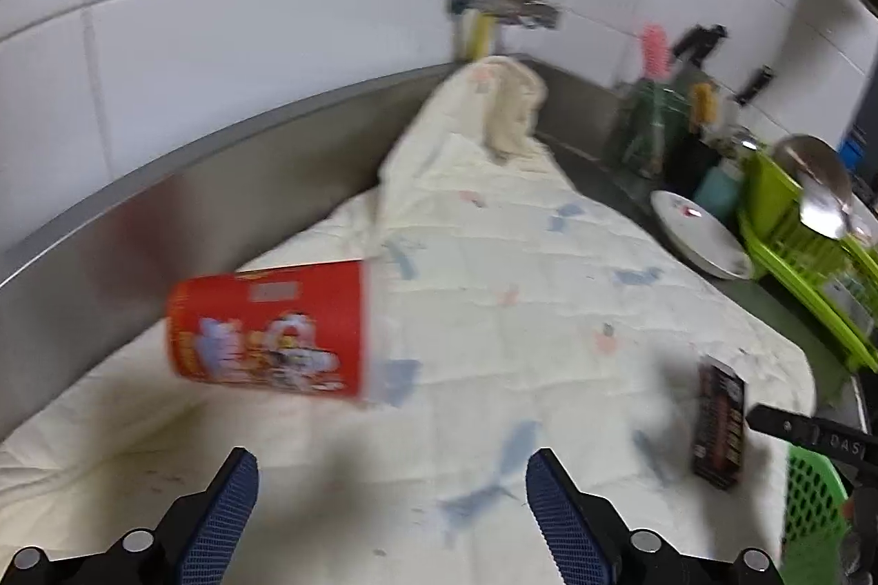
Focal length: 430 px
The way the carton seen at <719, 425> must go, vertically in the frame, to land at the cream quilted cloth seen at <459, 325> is up.
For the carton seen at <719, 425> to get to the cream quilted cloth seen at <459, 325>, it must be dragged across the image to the left.
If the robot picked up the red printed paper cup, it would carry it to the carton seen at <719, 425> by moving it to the right in the frame.
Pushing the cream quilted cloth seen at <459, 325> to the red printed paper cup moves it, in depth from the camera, closer
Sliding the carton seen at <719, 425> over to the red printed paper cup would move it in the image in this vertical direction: up.
